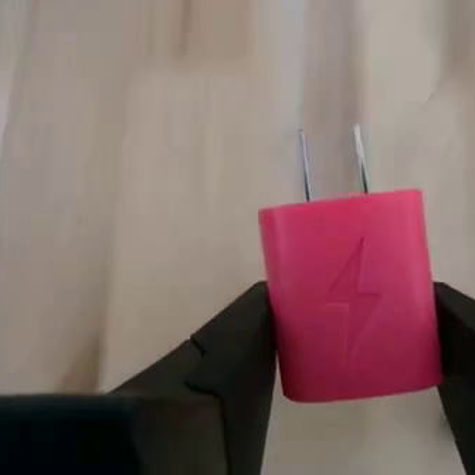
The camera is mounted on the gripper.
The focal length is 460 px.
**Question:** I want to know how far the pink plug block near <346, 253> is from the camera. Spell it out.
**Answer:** Eight centimetres

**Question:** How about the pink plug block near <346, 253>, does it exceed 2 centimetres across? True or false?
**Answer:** True

